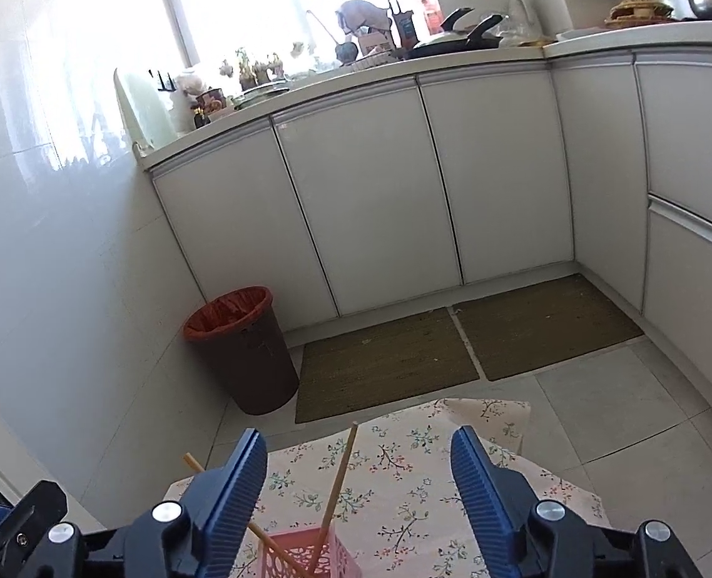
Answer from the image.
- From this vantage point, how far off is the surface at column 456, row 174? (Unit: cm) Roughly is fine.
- 102cm
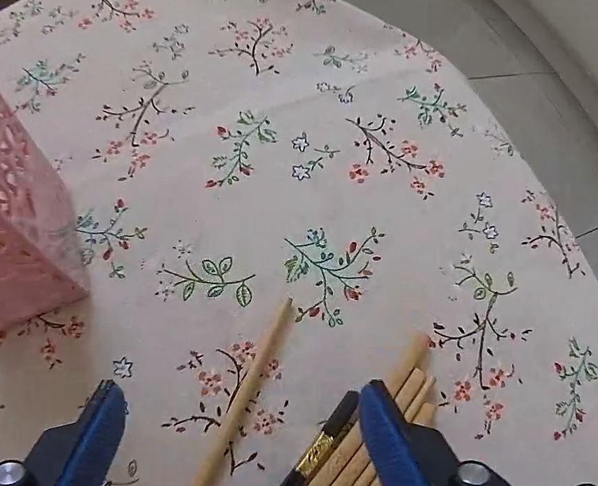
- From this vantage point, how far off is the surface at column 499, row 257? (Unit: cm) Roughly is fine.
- 21cm
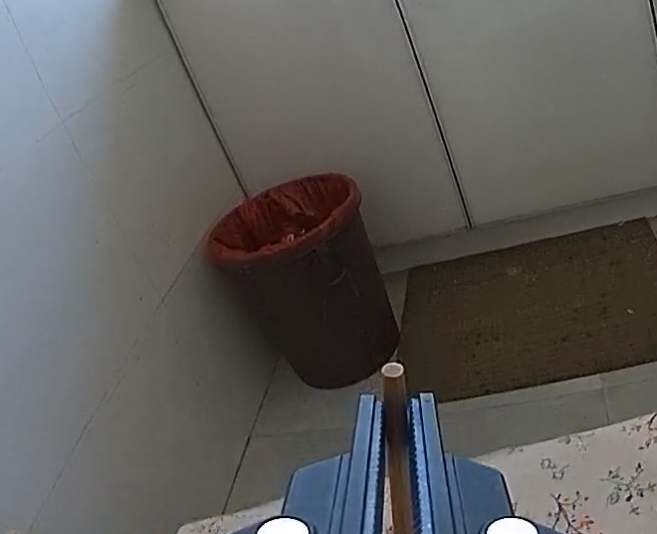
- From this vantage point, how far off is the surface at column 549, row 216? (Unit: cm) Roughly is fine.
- 110cm
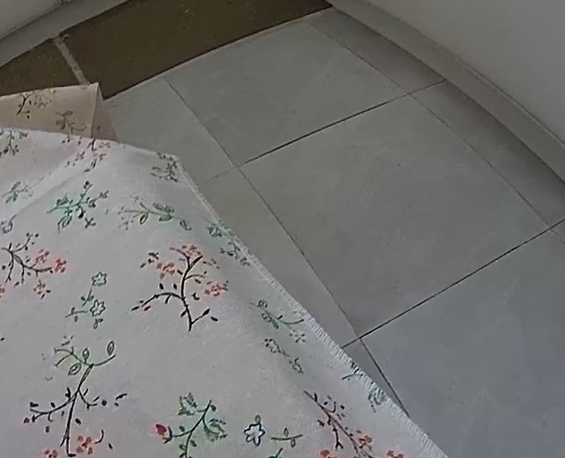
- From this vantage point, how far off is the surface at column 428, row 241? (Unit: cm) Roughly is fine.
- 57cm
